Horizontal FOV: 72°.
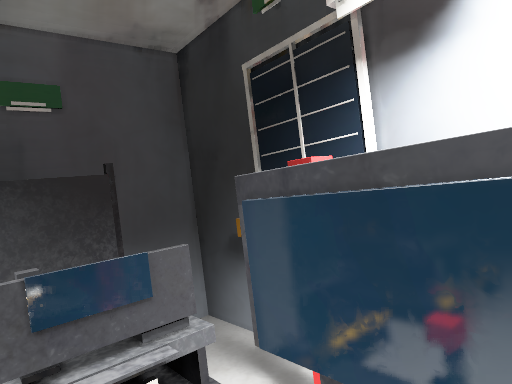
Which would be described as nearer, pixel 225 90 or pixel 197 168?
pixel 225 90

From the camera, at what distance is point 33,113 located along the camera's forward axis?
328.2cm

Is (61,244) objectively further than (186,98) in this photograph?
No

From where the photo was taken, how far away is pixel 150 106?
4.015m

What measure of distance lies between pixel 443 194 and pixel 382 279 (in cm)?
13.9

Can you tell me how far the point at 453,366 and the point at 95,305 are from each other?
1657 mm

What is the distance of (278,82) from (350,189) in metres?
2.576

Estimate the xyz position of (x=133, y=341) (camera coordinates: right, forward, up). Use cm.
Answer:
(-67.3, 193.9, -82.1)

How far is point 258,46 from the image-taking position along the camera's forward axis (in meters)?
3.144

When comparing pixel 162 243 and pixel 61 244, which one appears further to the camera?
pixel 162 243

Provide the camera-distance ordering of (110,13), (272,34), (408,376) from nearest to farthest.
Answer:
(408,376), (272,34), (110,13)

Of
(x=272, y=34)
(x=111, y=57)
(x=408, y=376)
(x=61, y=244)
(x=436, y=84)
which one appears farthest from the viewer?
(x=111, y=57)

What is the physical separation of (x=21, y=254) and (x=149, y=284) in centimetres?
108.5

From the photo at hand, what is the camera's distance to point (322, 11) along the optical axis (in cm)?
258.1

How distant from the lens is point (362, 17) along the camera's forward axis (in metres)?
2.341

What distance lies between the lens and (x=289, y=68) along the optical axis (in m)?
2.811

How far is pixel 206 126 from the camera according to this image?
3919 mm

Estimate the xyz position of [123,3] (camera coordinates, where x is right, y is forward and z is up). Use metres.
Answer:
(-1.158, 3.086, 1.647)

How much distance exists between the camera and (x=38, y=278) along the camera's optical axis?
1548mm

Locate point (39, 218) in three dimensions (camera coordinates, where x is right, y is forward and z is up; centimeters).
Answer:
(-147.0, 239.8, -18.0)

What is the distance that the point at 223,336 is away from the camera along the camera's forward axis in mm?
3599

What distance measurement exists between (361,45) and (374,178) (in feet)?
6.971

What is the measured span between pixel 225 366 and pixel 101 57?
3.272 metres
